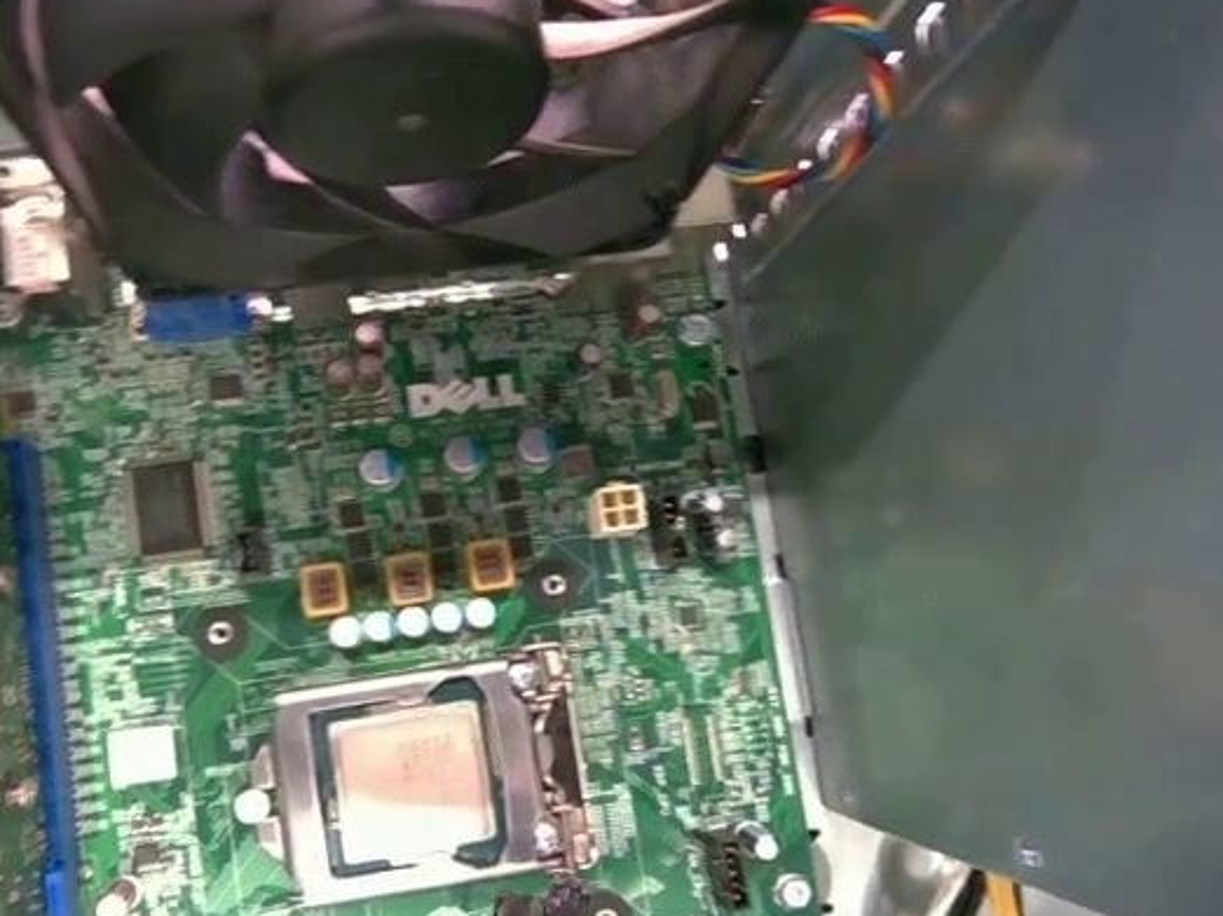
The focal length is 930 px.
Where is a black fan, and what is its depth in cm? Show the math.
Location: (427, 120)
Endpoints: (29, 128), (734, 128)
Apparent span = 734 − 29 = 705 px
Physical span ≈ 9.4 cm
Distance = focal length × physical span ÷ apparent span = 930 × 9.4 ÷ 705 = 12.4 cm
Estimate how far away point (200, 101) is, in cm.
12.4
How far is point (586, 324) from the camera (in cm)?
22.1
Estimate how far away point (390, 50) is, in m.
0.105
